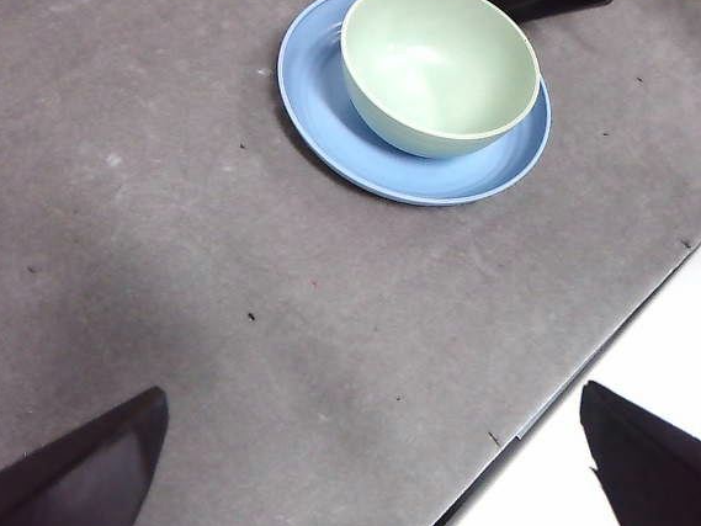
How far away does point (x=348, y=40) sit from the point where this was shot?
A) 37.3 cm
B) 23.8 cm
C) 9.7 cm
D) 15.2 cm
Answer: A) 37.3 cm
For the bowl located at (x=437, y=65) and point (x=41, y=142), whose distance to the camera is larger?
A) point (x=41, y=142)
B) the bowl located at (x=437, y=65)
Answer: B) the bowl located at (x=437, y=65)
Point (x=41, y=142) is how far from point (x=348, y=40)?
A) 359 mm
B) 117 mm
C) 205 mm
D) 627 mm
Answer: C) 205 mm
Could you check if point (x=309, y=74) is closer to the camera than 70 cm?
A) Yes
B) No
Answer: A) Yes
